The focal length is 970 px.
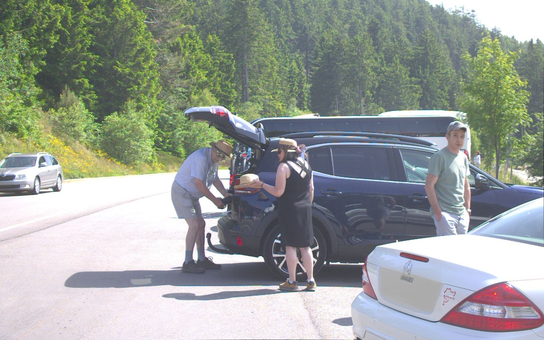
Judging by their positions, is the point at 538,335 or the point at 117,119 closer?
the point at 538,335

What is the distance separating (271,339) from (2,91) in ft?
151

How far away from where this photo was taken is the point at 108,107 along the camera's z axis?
259 ft

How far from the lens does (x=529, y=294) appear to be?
4.77 metres

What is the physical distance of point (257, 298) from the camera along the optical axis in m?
9.77

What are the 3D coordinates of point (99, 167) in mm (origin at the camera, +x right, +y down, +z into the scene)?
(-10967, 76, 62402)

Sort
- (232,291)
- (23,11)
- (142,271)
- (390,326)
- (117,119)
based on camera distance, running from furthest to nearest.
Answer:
(117,119) → (23,11) → (142,271) → (232,291) → (390,326)

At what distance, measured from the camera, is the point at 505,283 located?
4804 mm

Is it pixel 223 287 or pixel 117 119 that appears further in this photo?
pixel 117 119

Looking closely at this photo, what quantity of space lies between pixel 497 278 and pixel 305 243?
17.0ft

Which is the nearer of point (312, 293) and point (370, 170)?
point (312, 293)

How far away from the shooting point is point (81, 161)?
198 ft

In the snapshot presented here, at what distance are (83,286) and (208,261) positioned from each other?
72.0 inches

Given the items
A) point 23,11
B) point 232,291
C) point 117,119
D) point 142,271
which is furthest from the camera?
point 117,119

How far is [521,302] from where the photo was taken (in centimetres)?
476

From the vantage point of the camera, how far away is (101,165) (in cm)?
6246

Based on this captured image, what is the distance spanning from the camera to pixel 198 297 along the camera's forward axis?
32.0ft

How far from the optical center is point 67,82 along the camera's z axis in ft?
254

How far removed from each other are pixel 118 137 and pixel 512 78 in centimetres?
5065

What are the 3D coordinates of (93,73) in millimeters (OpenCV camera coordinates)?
(-14334, -7500, 78583)

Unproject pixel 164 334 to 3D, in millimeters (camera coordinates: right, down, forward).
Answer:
(-864, 1364, 7933)

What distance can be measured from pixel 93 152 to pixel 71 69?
49.1 ft

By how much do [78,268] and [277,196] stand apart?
3299 millimetres
